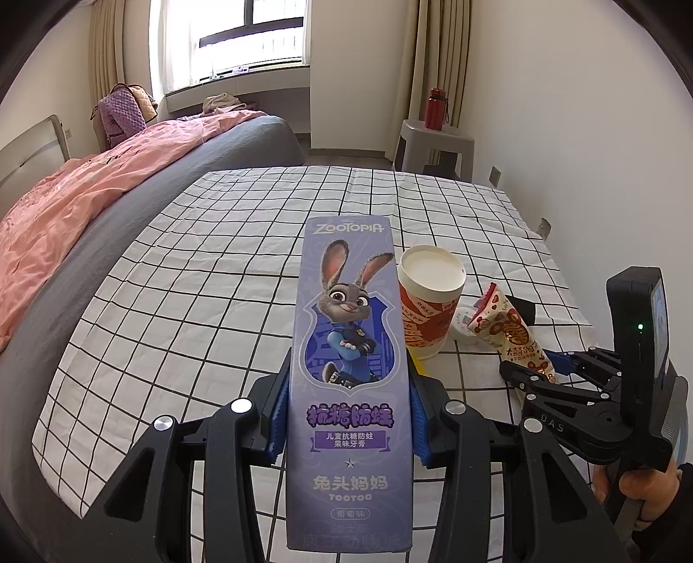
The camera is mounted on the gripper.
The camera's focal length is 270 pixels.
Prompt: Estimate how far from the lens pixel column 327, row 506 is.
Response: Approximately 6.7 cm.

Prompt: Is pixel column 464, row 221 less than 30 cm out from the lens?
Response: No.

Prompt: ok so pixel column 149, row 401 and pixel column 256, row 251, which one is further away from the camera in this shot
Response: Pixel column 256, row 251.

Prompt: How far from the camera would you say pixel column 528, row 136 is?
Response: Approximately 75.6 cm.

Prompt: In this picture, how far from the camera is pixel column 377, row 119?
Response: Approximately 161.7 cm.

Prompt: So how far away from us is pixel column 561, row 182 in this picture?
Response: Approximately 62.3 cm.

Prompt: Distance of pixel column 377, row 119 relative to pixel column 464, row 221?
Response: Approximately 167.4 cm.

